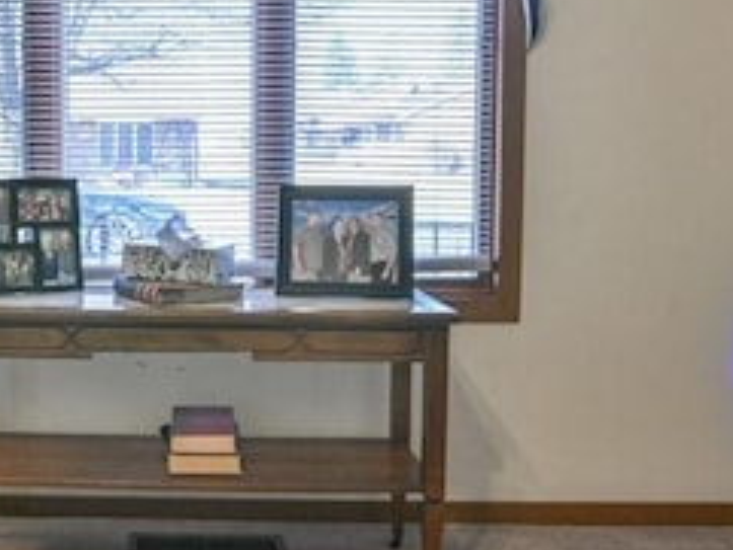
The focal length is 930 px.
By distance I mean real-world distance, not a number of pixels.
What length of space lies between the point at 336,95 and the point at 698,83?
3.15ft

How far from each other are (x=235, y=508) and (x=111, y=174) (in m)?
1.00

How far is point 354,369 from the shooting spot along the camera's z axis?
8.72ft

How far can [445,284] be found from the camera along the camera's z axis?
2.71 meters

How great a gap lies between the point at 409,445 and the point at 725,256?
1.02 metres

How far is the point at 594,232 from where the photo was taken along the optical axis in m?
2.73

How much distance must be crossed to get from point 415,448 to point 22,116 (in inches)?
55.7

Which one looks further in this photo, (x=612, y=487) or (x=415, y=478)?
(x=612, y=487)

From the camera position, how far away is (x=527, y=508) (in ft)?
9.14

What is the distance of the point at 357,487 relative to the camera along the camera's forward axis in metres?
2.22

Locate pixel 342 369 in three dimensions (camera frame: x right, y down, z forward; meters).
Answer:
(-0.08, 0.26, 2.65)

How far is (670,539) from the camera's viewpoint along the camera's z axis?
9.08ft

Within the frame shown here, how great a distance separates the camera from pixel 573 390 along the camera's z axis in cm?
278

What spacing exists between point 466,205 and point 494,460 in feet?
2.34

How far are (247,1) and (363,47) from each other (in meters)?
0.35

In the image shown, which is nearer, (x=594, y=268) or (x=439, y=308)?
(x=439, y=308)

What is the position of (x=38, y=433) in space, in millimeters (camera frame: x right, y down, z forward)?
(-910, 442, 2494)

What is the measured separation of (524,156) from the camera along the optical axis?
2668 mm

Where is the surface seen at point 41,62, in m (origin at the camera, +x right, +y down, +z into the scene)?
(-0.90, -0.59, 2.44)

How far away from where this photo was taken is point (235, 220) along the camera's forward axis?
262 centimetres
